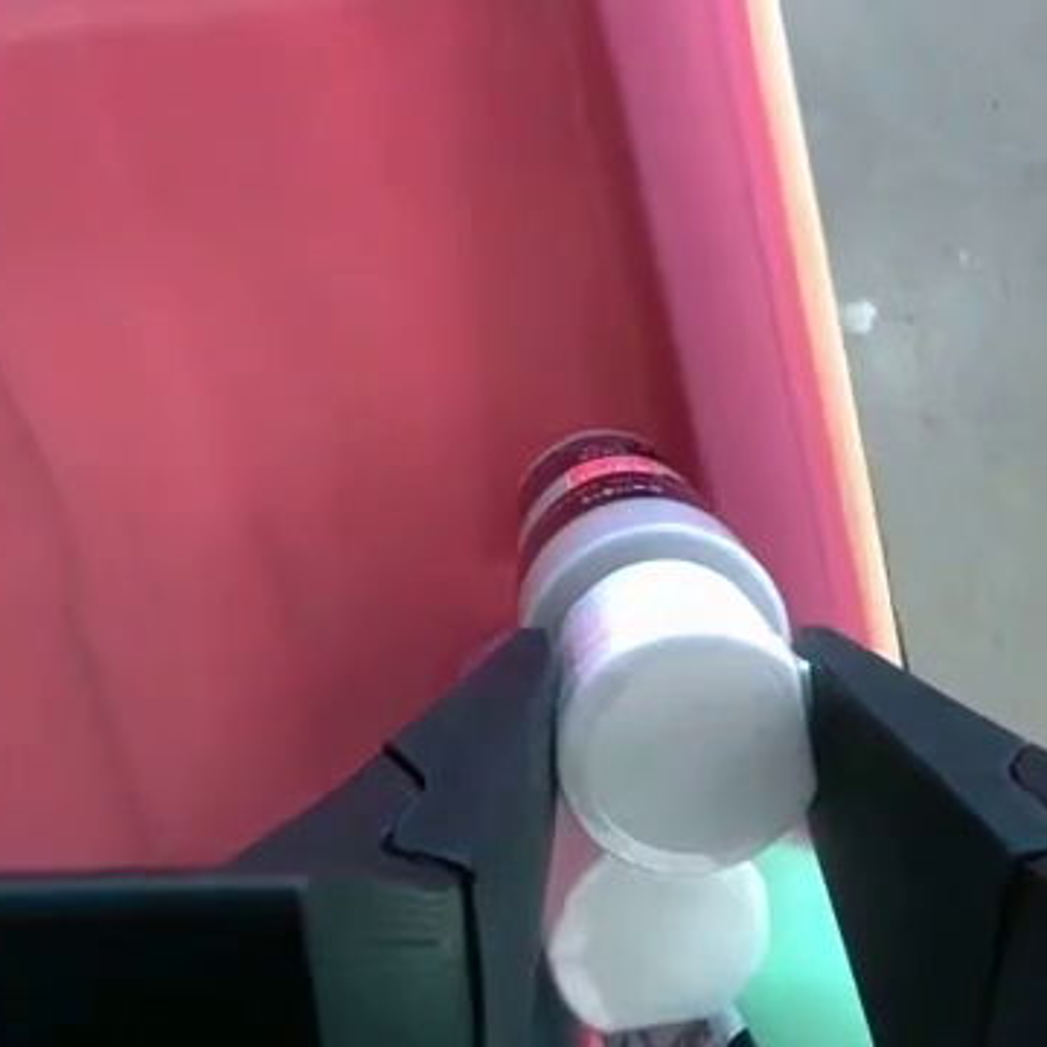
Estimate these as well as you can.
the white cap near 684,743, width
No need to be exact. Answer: 2 cm.
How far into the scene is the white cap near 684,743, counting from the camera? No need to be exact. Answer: 9 cm.
